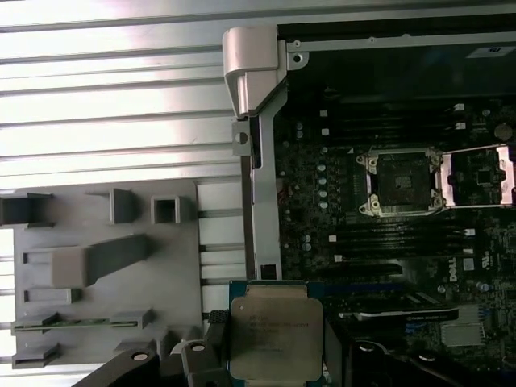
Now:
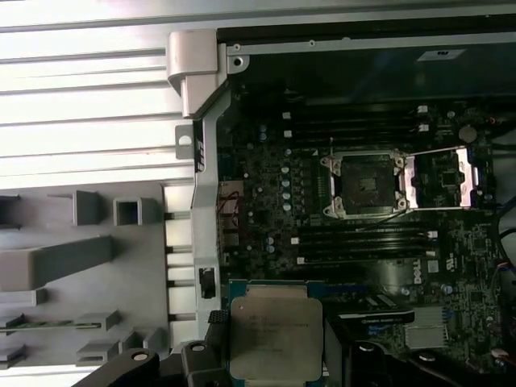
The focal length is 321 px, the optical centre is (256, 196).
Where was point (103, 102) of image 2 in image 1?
[136, 100]
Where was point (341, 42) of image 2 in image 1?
[400, 39]
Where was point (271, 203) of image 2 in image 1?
[306, 201]
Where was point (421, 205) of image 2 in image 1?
[457, 203]
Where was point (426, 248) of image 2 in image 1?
[463, 246]
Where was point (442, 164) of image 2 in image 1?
[477, 162]
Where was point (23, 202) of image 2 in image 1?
[56, 200]
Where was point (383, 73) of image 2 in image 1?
[428, 71]
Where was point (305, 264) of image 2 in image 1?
[343, 261]
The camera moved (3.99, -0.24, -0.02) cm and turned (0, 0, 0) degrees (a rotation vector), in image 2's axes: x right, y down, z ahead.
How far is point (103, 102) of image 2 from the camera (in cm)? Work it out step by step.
In image 1: (136, 100)
Lens distortion: small
Corrected for the turn = (136, 100) rotated by (0, 0, 0) degrees = (136, 100)
Parallax in x = 136 - 103 = 33 px
Pixels from centre = 136 - 256 = -120 px
Depth = (focal length × move right - pixels from centre × move ahead) / parallax = (321 × 3.99 - (-120) × (-0.02)) / 33 = (1280.79 - 2.4) / 33 = 1278.39 / 33 = 38.7 cm
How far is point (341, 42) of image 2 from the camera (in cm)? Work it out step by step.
In image 1: (400, 39)
Lens distortion: small
Corrected for the turn = (400, 39) rotated by (0, 0, 0) degrees = (400, 39)
Parallax in x = 400 - 341 = 59 px
Pixels from centre = 400 - 256 = 144 px
Depth = (focal length × move right - pixels from centre × move ahead) / parallax = (321 × 3.99 - 144 × (-0.02)) / 59 = (1280.79 - (-2.88)) / 59 = 1283.67 / 59 = 21.8 cm
